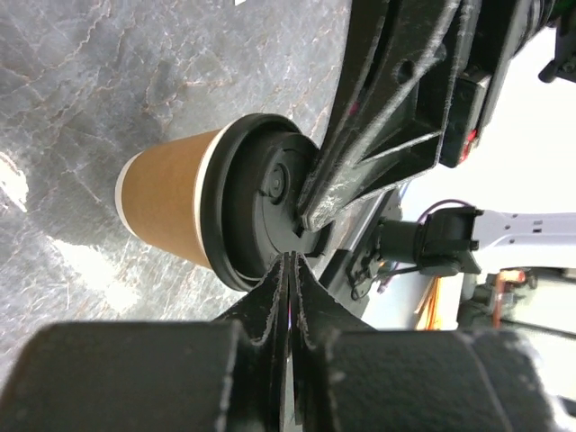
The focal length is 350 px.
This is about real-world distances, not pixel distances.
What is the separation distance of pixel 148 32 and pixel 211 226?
0.149 m

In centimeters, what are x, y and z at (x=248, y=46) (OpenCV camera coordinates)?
(-3.6, -14.0, 28.8)

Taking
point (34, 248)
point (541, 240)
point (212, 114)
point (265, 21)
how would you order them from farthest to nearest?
point (541, 240) > point (265, 21) > point (212, 114) > point (34, 248)

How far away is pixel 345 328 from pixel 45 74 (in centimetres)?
19.0

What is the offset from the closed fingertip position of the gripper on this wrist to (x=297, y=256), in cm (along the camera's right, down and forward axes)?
(0.3, -0.3, -0.6)

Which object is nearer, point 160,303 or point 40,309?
point 40,309

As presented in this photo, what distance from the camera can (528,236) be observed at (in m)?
0.393

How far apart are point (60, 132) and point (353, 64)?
15.1cm

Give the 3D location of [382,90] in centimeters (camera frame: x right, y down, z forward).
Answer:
(3.8, -5.3, 14.8)

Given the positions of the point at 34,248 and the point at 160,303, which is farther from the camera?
the point at 160,303

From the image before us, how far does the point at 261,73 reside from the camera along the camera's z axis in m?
0.303

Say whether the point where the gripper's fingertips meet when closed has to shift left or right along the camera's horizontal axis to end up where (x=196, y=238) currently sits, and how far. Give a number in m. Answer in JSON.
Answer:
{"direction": "left", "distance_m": 0.040}

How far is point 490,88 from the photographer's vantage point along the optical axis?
0.160 meters

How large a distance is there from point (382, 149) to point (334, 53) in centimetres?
28.0

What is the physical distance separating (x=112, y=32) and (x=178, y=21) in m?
0.051

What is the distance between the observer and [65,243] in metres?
0.186

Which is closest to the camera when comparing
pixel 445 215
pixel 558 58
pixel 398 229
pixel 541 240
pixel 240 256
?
pixel 240 256

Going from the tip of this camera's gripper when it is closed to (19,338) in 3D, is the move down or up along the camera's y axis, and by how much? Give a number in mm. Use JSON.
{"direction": "down", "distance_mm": 42}

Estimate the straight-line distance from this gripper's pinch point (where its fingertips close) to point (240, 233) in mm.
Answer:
23

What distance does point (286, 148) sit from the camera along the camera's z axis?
15.6 cm

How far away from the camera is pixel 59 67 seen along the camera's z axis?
17.8 cm

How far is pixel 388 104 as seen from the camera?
0.484 feet

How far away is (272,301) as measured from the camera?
0.094 meters

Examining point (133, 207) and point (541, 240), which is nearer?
point (133, 207)

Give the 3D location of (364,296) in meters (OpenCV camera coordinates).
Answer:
(0.101, 0.113, 0.502)

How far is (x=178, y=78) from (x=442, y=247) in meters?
0.362

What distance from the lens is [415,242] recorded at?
0.484 meters
